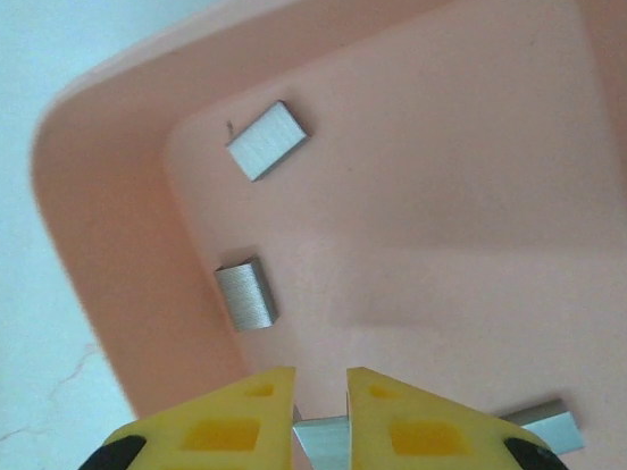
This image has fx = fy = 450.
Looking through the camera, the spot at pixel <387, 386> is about eighty-one millimetres away.
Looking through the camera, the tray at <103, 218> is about one hundred six millimetres away.
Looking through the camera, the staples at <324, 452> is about ninety-eight millimetres away.
